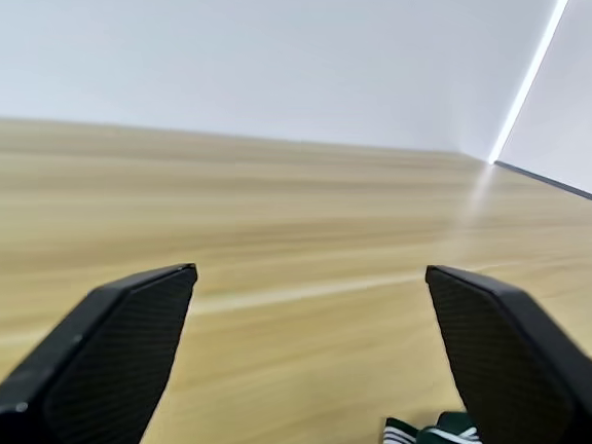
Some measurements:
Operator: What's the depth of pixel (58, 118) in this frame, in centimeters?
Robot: Depth: 52.0 centimeters.
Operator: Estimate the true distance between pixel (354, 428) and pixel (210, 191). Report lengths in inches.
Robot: I get 12.0 inches.
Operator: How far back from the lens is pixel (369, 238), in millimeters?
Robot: Estimated at 340 millimeters.
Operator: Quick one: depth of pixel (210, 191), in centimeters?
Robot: About 38.8 centimeters from the camera.
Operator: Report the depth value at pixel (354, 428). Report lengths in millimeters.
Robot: Estimated at 159 millimeters.
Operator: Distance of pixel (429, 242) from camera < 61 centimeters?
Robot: yep
